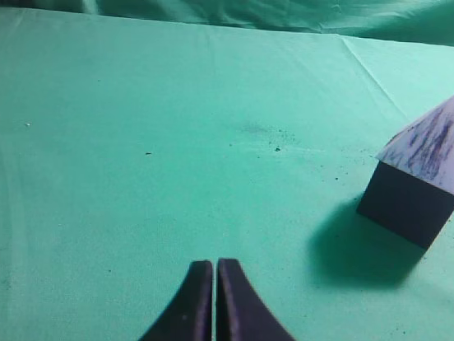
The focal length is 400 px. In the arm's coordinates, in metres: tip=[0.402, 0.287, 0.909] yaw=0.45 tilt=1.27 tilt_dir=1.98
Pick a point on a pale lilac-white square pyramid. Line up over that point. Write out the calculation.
Pale lilac-white square pyramid: at (432, 150)
Spot straight below the gripper: below the picture
Gap right in the picture ≈ 0.170 m
Gap up in the picture ≈ 0.180 m
Picture right, in the arm's axes = (cos(yaw), sin(yaw)) = (cos(0.45), sin(0.45)) = (0.900, 0.435)
Picture up, in the arm's axes = (-sin(yaw), cos(yaw)) = (-0.435, 0.900)
Move = gap right * picture right + gap up * picture up = 0.170 * (0.900, 0.435) + 0.180 * (-0.435, 0.900) = (0.075, 0.236) m
New position = tip + move = (0.402, 0.287) + (0.075, 0.236) = (0.477, 0.523) m
Distance to move = sqrt(0.075^2 + 0.236^2) = 0.248 m
Already lined up (within 0.02 m)? 0.248 >= 0.02, so no
